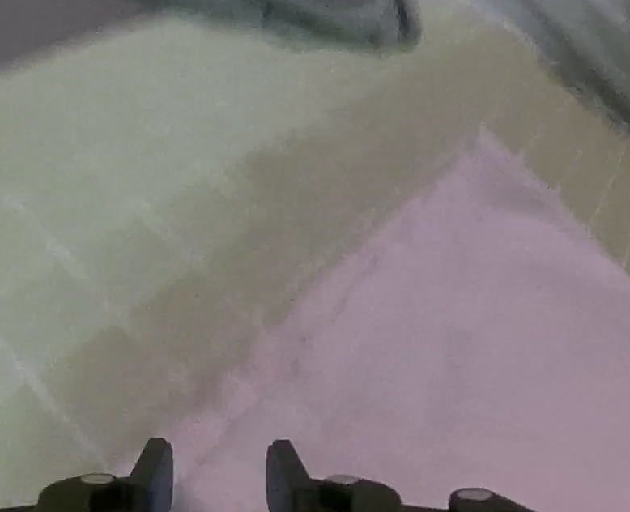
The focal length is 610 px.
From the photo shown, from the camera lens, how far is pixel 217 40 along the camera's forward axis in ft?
1.320

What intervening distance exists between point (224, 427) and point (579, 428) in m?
0.197

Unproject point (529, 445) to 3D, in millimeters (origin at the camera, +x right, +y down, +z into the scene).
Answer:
(110, 91, 281)

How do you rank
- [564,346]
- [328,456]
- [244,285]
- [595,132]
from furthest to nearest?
1. [595,132]
2. [564,346]
3. [244,285]
4. [328,456]

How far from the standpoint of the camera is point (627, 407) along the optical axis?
0.325 meters

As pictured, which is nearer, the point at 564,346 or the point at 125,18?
the point at 564,346

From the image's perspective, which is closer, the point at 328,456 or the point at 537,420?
the point at 328,456

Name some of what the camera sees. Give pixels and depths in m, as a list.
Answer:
- green grid mat [26, 176]: 0.271 m
- pale pink garment [504, 371]: 0.305 m

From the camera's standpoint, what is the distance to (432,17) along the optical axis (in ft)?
1.868

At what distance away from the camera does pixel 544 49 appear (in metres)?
0.612

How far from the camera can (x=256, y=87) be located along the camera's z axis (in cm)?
38.1

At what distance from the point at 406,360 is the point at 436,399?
23 millimetres

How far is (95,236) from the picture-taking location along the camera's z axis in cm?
26.4

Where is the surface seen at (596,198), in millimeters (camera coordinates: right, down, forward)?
(236, -51, 469)

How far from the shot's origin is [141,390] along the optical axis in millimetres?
226

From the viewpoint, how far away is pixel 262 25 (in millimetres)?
430

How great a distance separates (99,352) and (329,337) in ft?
0.341

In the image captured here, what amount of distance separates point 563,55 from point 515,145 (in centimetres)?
22.4
